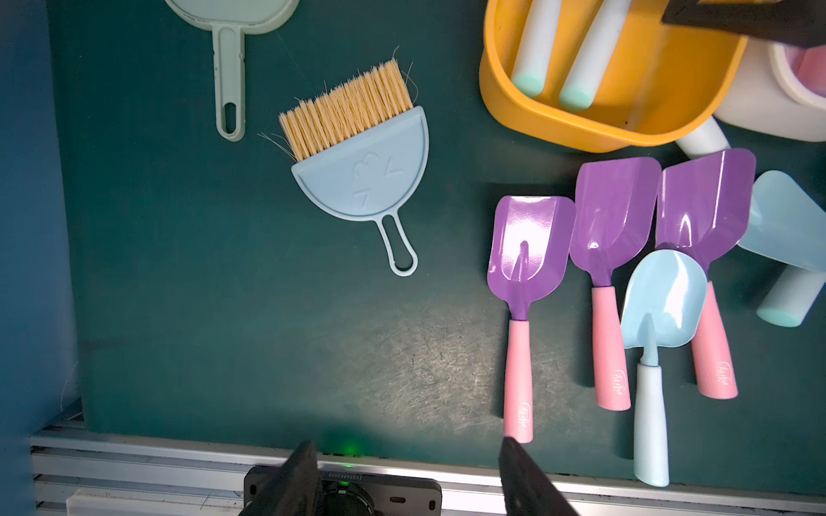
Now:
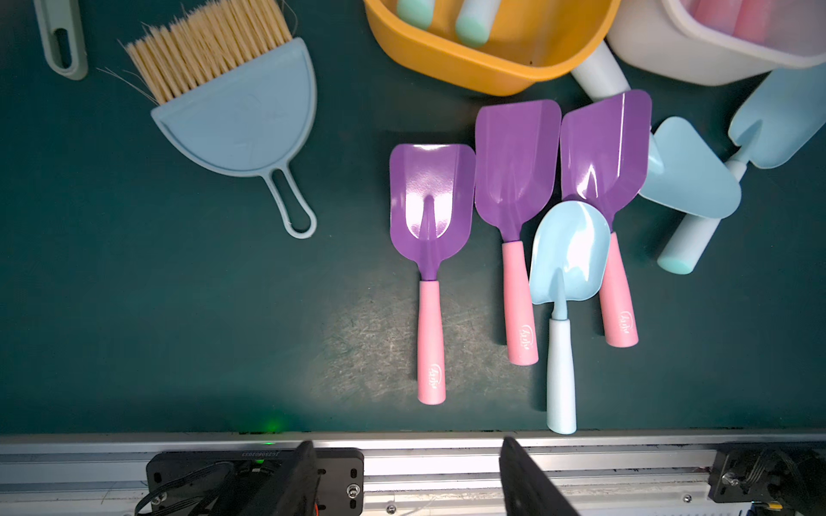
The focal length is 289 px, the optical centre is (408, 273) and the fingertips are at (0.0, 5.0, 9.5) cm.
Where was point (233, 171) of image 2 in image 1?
[351, 216]
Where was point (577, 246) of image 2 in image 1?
[672, 294]
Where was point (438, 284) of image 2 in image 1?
[528, 324]
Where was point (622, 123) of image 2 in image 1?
[721, 178]
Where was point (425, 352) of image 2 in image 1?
[515, 390]
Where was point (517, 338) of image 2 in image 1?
[609, 382]
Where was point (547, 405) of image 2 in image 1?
[635, 453]
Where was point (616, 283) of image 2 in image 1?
[712, 332]
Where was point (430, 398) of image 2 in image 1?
[518, 436]
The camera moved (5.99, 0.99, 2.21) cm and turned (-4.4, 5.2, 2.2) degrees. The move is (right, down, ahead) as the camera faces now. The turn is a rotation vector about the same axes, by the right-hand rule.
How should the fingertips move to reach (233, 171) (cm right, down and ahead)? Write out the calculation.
In image 1: (351, 216)
Lens distortion: small
With the camera's turn undone = (351, 216) rotated by (4.4, -5.2, -2.2) degrees = (319, 194)
Disparity in x = 319 - 233 = 86 px
Pixels from centre = 319 - 408 = -89 px
Depth = (focal length * move right - pixels from centre * move ahead) / disparity = (289 * 5.99 - (-89) * 2.21) / 86 = (1731.11 - (-196.69)) / 86 = 1927.8 / 86 = 22.4 cm
Right of the camera ≈ -13.6 cm
Down from the camera ≈ -7.4 cm
Offset = (right, down, depth) - fingertips = (-13.6, -7.4, 22.4) - (0.0, 5.0, 9.5) = (-13.6, -12.4, 12.9) cm
Would the fingertips close on that exact spot? no
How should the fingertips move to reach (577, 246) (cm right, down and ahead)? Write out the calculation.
In image 1: (672, 294)
Lens distortion: small
With the camera's turn undone = (672, 294) rotated by (4.4, -5.2, -2.2) degrees = (627, 262)
Disparity in x = 627 - 577 = 50 px
Pixels from centre = 627 - 408 = 219 px
Depth = (focal length * move right - pixels from centre * move ahead) / disparity = (289 * 5.99 - 219 * 2.21) / 50 = (1731.11 - 483.99) / 50 = 1247.12 / 50 = 24.9 cm
Right of the camera = (x - centre x) * depth / focal length = (577 - 408) * 24.9 / 289 = 14.6 cm
Down from the camera = (y - centre y) * depth / focal length = (246 - 273) * 24.9 / 289 = -2.3 cm
Offset = (right, down, depth) - fingertips = (14.6, -2.3, 24.9) - (0.0, 5.0, 9.5) = (14.6, -7.3, 15.4) cm
Would the fingertips close on that exact spot? no
